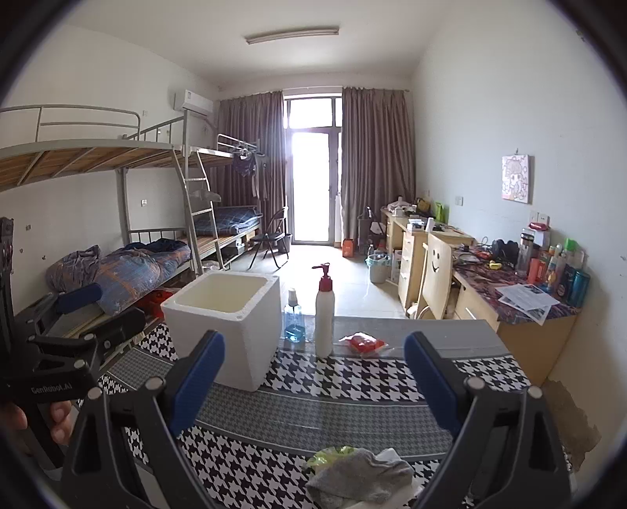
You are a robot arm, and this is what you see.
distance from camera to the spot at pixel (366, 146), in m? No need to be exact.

3.28 metres

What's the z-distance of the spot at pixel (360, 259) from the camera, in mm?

3347 millimetres

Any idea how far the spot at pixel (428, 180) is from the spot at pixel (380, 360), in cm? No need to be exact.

298 centimetres

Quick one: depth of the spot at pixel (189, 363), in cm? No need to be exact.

8 centimetres

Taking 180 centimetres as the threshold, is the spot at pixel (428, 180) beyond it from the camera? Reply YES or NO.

YES

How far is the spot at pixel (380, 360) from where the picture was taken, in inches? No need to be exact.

18 inches

